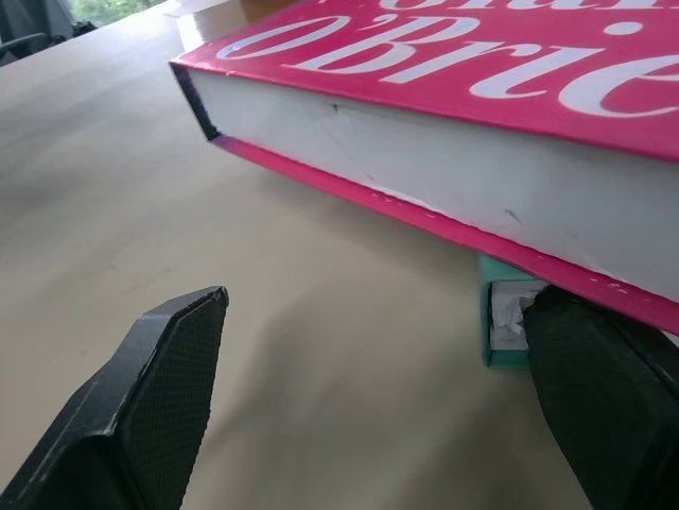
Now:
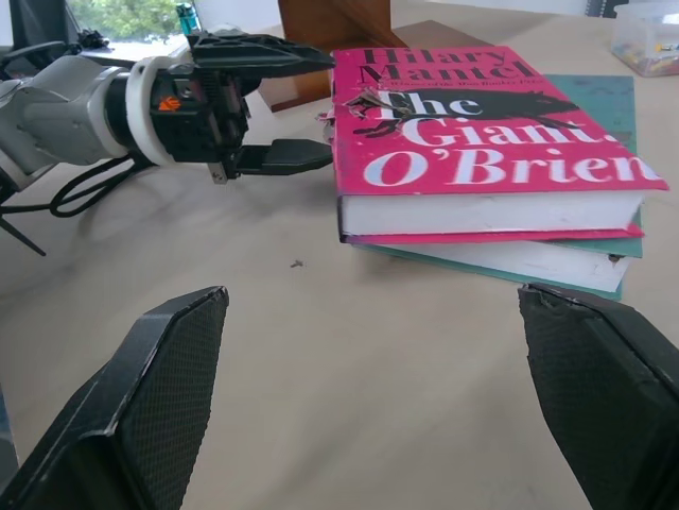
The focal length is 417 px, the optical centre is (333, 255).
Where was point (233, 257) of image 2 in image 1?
[27, 344]
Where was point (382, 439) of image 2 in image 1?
out of view
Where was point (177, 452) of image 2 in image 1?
on the gripper
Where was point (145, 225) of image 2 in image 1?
out of view
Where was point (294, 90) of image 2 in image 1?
hidden
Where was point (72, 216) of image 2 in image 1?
out of view
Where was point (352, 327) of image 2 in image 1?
out of view
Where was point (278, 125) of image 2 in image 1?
hidden
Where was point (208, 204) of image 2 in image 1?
[46, 227]
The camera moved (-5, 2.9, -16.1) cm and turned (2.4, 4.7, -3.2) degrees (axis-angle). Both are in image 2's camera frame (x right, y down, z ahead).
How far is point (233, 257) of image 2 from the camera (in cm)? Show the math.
Same point in image 1: (27, 344)
Lens distortion: small
Without the rotation = (27, 344) rotated by (-2.4, -4.7, 3.2) degrees = (-38, 350)
Shift in x = -38 - 233 = -271 px
Pixels from centre = -38 - 333 = -371 px
Depth = (focal length * move right - pixels from centre * move ahead) / shift = (417 * (-5) - (-371) * (-16.1)) / (-271) = (-2085 - 5973.1) / (-271) = -8058.1 / (-271) = 29.7 cm
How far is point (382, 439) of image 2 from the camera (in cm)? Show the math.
Same point in image 1: out of view, so can't triangulate
Estimated depth: about 18.3 cm
